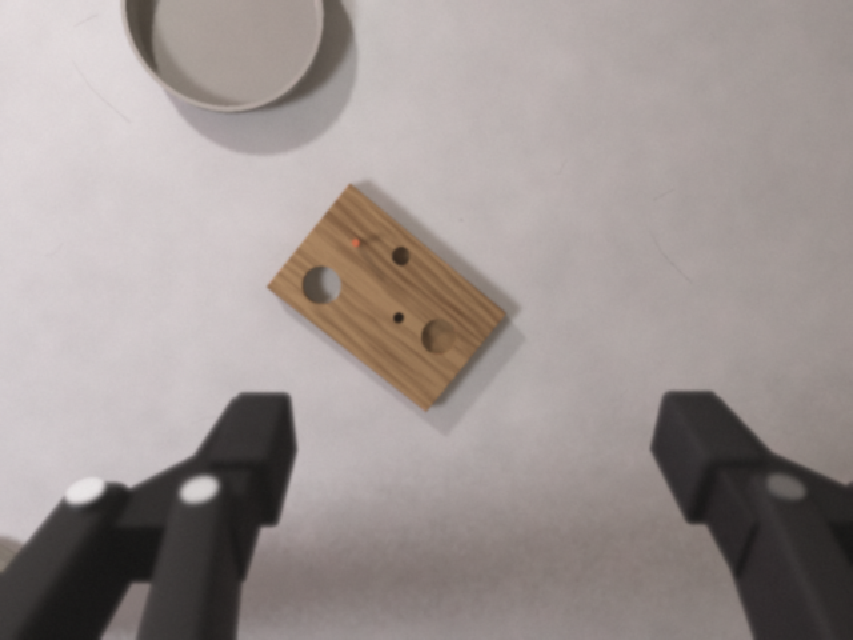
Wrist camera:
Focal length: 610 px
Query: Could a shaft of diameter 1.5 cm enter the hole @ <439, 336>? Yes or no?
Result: yes
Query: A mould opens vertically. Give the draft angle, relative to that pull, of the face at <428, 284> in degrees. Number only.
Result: 90
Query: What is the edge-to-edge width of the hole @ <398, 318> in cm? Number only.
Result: 0.8
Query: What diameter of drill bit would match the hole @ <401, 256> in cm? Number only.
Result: 1.2
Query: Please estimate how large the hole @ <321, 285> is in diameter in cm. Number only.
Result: 2.5
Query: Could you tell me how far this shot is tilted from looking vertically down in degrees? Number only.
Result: 8
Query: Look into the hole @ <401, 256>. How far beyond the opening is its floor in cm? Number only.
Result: 0.9
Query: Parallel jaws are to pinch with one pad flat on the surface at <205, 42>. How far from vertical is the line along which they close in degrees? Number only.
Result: 0
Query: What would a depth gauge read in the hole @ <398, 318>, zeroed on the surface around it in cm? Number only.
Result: 0.9
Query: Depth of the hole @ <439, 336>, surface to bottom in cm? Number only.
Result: 0.6
